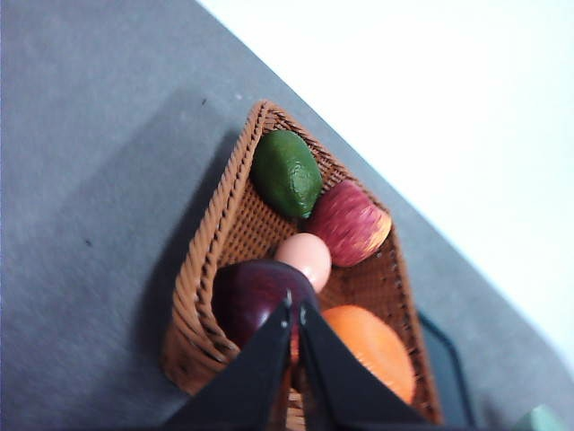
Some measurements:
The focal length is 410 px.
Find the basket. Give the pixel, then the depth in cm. column 225, row 225, 22 centimetres
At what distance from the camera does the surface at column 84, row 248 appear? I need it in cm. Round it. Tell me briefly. Estimated at 23 centimetres.
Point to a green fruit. column 287, row 173
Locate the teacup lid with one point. I don't see the teacup lid anywhere in the frame.
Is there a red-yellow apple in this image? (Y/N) Y
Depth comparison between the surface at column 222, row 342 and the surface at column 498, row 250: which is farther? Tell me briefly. I think the surface at column 498, row 250.
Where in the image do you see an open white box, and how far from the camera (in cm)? I don't see the open white box anywhere in the frame.
